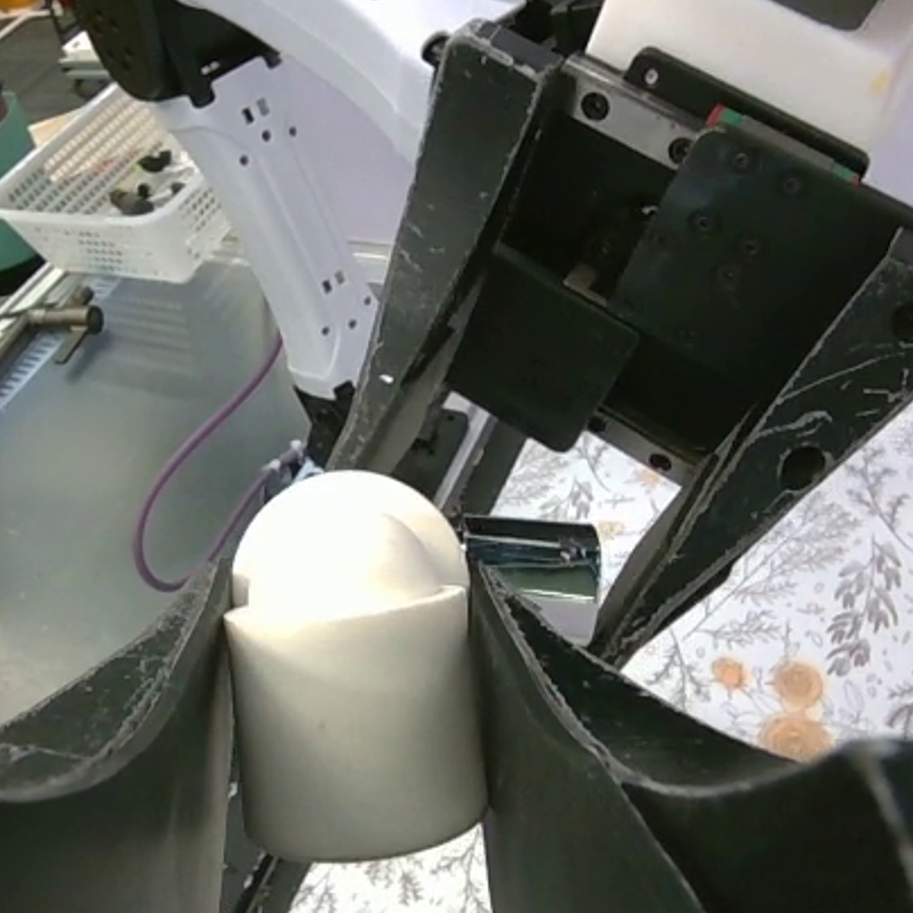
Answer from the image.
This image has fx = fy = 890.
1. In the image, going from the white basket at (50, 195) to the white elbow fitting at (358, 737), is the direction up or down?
down
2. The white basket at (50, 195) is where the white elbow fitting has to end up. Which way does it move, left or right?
left
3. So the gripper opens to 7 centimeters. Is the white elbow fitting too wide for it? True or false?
false
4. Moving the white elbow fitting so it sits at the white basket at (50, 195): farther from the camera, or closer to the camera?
farther
